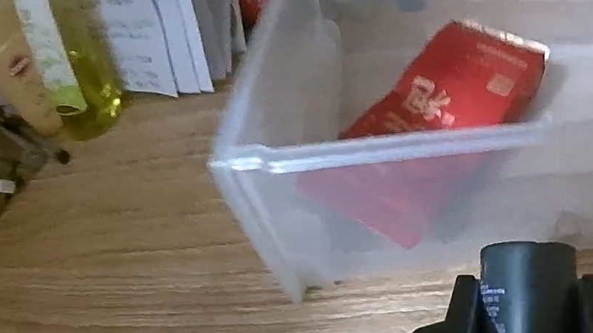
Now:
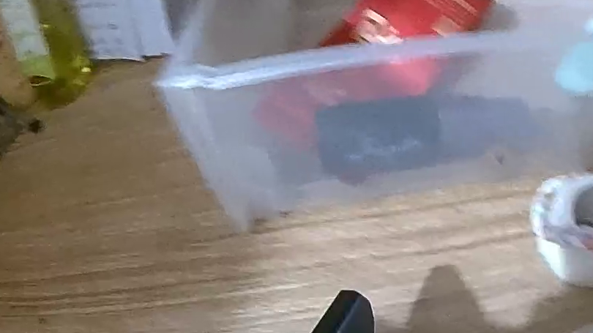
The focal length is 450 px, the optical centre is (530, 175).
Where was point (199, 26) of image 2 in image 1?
[249, 91]
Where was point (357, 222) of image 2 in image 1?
[416, 293]
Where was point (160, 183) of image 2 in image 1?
[200, 236]
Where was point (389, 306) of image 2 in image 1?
out of view
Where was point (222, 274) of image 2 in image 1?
out of view
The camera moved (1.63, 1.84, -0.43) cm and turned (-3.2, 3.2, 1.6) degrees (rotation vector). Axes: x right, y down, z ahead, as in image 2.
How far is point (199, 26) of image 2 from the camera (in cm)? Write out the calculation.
Same point in image 1: (249, 91)
Lens distortion: too large to triangulate
Estimated depth ≈ 10.4 cm
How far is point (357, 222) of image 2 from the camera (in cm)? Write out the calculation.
Same point in image 1: (416, 293)
Lens distortion: too large to triangulate
Estimated depth ≈ 16.3 cm
